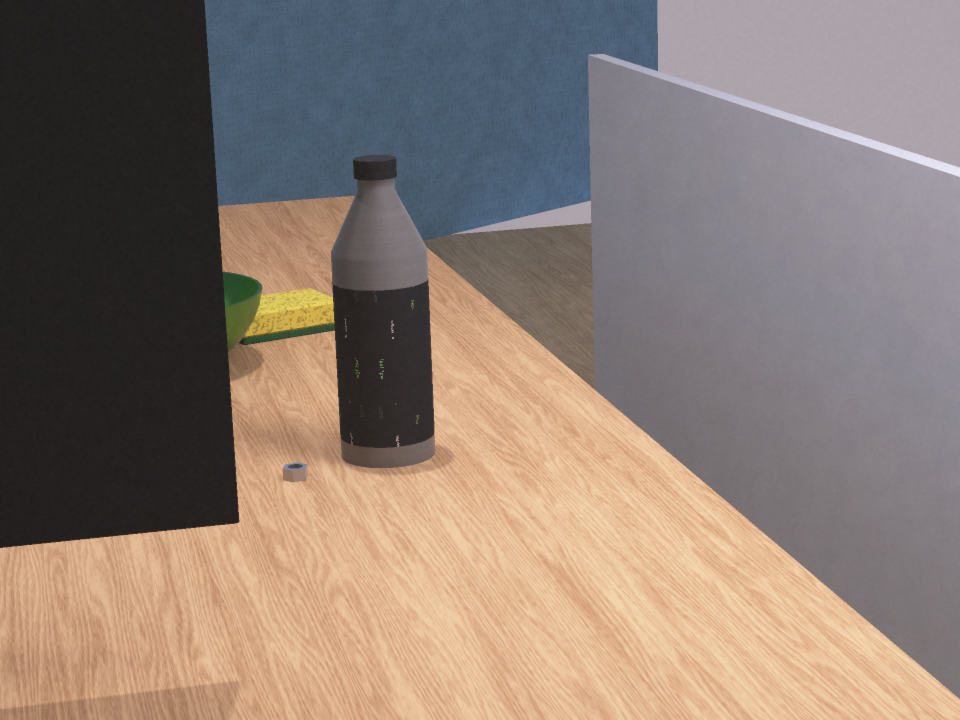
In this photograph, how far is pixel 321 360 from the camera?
68.35 inches

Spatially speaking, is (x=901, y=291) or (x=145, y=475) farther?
(x=901, y=291)

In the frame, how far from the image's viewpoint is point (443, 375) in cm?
167.5

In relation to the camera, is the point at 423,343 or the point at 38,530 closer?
the point at 38,530

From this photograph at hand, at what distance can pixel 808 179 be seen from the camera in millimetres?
1911

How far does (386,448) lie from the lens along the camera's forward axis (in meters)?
1.433

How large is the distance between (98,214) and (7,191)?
46 mm

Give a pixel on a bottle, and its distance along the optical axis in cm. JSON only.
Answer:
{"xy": [382, 326], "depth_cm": 141.0}

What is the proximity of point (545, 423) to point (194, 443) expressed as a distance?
1.635 ft

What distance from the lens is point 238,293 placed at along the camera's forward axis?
1.767 metres

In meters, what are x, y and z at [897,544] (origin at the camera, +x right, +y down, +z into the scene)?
(0.367, 0.162, 1.793)

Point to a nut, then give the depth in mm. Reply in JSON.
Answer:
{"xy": [295, 472], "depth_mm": 1411}

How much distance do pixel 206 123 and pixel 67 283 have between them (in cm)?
10.8

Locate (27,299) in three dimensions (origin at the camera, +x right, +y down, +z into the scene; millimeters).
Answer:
(-230, -31, 1036)

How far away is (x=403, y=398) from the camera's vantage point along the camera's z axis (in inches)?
56.16

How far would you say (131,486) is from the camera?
107.2cm

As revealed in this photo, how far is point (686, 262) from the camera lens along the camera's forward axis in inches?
89.37

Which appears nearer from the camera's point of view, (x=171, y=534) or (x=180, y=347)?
(x=180, y=347)

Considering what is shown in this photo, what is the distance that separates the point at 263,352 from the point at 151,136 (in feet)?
2.452
